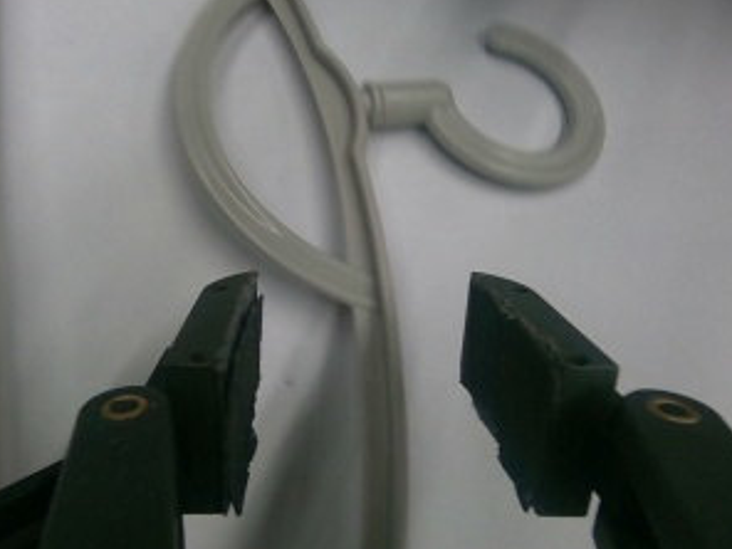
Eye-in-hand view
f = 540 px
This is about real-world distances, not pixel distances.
measured distance the spot at pixel x=636, y=35 to the spot at pixel x=359, y=327 = 165 millimetres
farther from camera (the spot at pixel x=206, y=72 vs the spot at pixel x=636, y=35) = the spot at pixel x=636, y=35
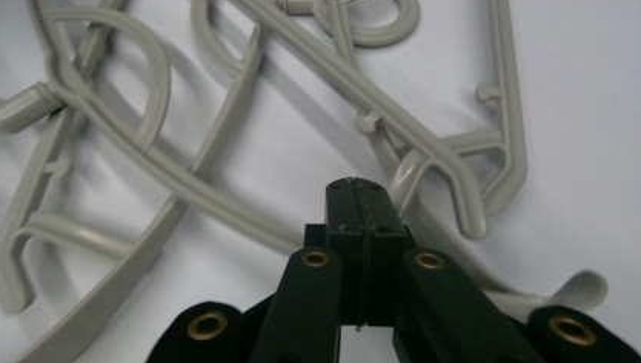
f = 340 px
measured distance the spot at pixel x=185, y=120 to the spot at pixel x=131, y=296 = 87 millimetres
farther from camera (the spot at pixel x=551, y=99 vs the spot at pixel x=131, y=296) = the spot at pixel x=551, y=99
